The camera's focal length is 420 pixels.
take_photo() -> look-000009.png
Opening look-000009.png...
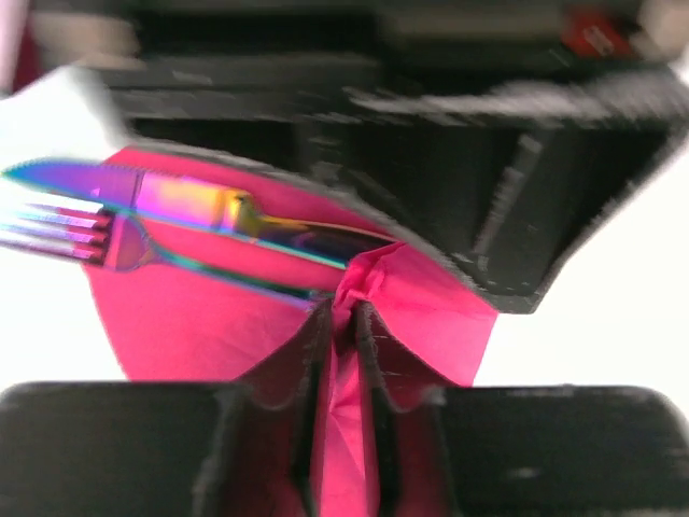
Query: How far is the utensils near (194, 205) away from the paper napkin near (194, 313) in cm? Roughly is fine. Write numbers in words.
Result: Five centimetres
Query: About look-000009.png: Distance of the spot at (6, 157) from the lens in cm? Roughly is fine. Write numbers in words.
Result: Nineteen centimetres
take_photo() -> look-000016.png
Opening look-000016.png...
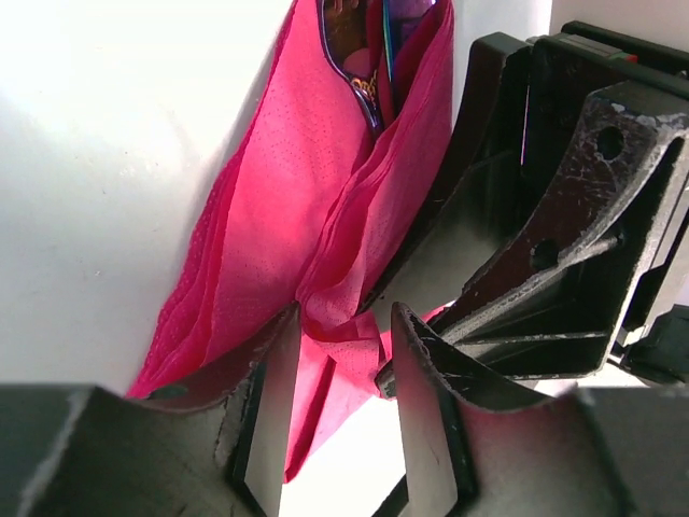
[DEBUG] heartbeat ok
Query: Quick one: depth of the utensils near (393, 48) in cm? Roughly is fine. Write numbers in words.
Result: Fourteen centimetres
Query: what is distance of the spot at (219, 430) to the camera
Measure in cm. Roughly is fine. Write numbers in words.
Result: Six centimetres
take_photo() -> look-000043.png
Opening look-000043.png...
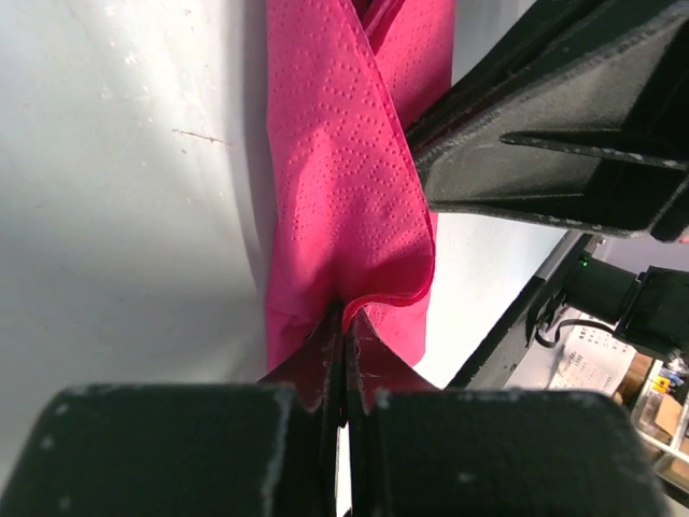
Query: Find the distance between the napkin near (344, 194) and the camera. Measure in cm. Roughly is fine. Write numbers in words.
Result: Eleven centimetres
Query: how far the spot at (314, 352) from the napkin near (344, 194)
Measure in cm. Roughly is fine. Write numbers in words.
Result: Four centimetres
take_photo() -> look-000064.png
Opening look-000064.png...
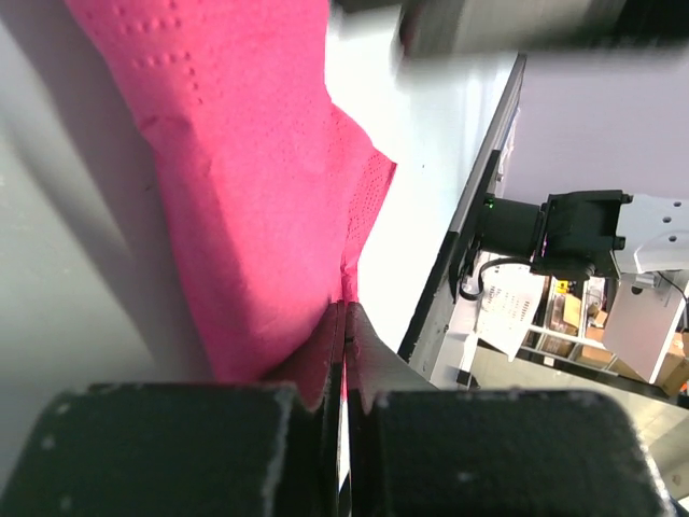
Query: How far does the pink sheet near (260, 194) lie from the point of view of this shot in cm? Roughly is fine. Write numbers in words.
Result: Seven centimetres
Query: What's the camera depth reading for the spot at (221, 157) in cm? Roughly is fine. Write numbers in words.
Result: Six centimetres
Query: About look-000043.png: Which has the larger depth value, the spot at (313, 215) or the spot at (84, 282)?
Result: The spot at (313, 215)
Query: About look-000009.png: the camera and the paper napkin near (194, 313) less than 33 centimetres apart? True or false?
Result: True
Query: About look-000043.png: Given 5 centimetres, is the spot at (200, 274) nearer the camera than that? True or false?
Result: False
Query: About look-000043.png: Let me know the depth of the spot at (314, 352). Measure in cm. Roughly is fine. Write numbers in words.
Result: Ten centimetres
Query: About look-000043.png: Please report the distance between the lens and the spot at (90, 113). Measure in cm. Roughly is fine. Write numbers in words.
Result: Eight centimetres
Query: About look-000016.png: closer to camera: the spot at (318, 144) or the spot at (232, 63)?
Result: The spot at (232, 63)
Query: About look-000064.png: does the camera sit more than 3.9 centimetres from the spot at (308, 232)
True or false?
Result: True
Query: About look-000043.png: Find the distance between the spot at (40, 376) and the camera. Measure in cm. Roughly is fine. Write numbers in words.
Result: Nine centimetres
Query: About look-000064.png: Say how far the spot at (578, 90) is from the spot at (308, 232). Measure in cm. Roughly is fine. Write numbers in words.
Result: Sixty-nine centimetres
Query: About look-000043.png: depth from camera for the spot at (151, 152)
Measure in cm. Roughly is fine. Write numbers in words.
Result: Nine centimetres
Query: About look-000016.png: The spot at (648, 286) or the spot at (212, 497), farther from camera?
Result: The spot at (648, 286)
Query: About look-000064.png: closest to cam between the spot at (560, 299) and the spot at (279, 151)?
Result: The spot at (279, 151)
